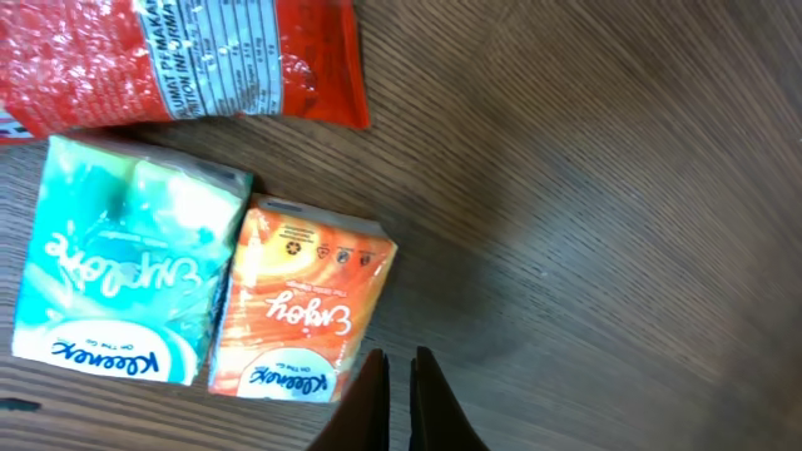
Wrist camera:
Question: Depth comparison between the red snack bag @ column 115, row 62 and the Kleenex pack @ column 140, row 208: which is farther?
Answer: The Kleenex pack, by depth.

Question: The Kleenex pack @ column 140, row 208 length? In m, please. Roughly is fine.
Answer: Estimated 0.07 metres.

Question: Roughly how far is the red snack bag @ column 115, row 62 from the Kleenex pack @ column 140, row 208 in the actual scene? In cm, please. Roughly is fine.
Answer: Straight line: 4 centimetres.

